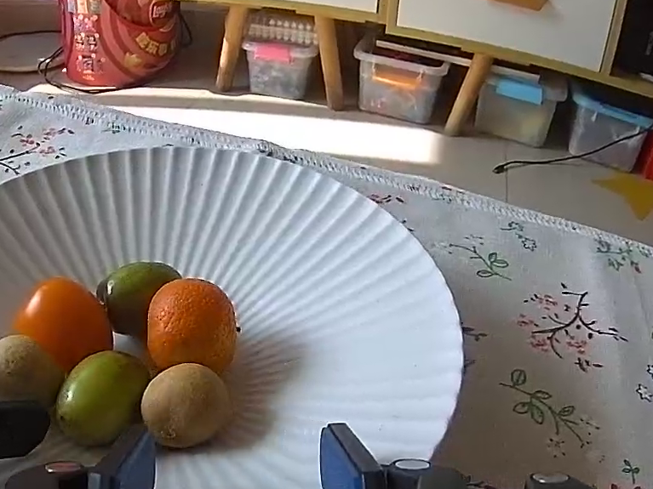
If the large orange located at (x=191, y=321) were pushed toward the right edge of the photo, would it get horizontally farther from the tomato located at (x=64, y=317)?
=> yes
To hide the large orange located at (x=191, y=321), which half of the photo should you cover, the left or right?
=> left
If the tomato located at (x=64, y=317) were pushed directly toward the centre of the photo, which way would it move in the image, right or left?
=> right
